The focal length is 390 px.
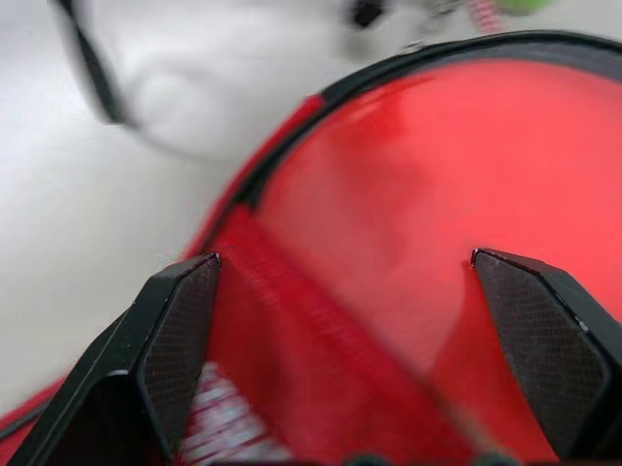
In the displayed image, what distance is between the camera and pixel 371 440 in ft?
0.27

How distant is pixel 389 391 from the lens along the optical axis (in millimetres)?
89

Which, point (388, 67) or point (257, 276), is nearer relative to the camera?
point (257, 276)

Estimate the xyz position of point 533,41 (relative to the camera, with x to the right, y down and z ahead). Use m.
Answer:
(0.093, -0.079, 0.155)

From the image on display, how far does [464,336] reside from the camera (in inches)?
3.80

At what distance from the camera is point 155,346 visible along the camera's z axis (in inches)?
2.55

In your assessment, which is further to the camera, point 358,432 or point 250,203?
point 250,203

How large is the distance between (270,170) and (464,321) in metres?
0.07

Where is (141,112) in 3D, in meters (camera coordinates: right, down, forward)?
(-0.066, -0.049, 0.153)

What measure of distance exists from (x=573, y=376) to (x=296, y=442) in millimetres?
57

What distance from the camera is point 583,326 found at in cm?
6.4

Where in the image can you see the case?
(408, 165)

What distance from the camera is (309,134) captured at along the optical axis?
0.406 ft

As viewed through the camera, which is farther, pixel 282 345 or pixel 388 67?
pixel 388 67

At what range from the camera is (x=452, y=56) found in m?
0.14

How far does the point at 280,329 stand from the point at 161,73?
0.13 m

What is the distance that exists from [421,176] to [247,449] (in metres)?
0.09

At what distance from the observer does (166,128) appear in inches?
5.89
